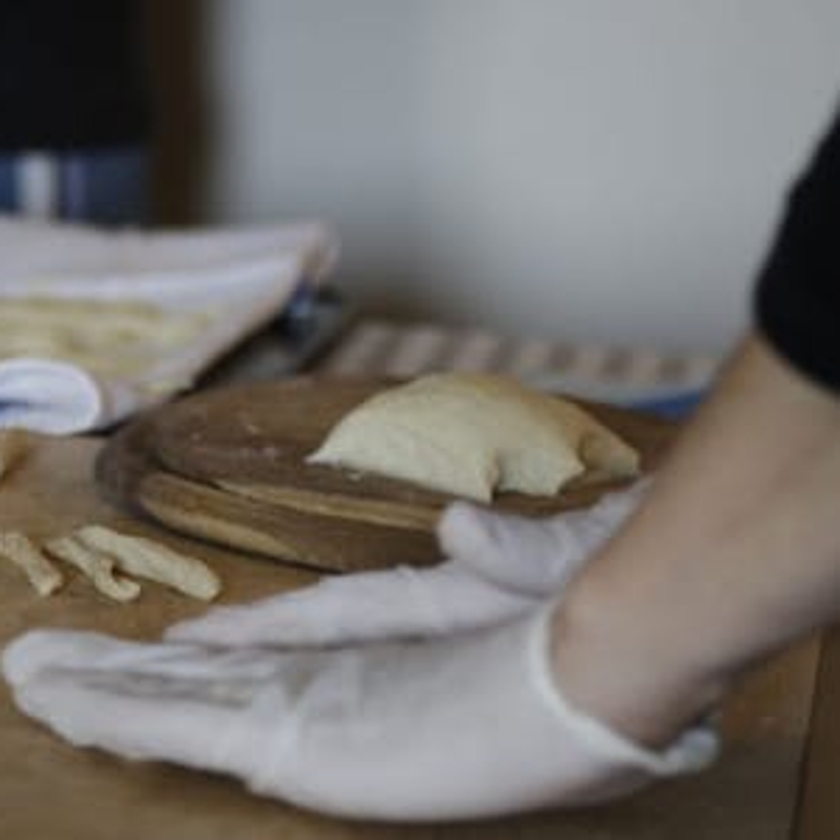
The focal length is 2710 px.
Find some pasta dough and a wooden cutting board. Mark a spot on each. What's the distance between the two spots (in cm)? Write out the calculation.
Pasta dough: pixel (477, 438), depth ≈ 101.0 cm
Wooden cutting board: pixel (292, 497), depth ≈ 100.7 cm
Difference in the image plane ≈ 7.2 cm
Depth difference = 101.0 - 100.7 = 0.3 cm
Total distance = √(difference in the image plane² + depth difference²) = √(7.2² + 0.3²) = 7.2 cm
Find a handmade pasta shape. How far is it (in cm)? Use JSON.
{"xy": [155, 561], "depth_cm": 97.9}
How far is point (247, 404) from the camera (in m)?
1.105
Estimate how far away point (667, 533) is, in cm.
78.0
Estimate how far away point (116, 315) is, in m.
1.312
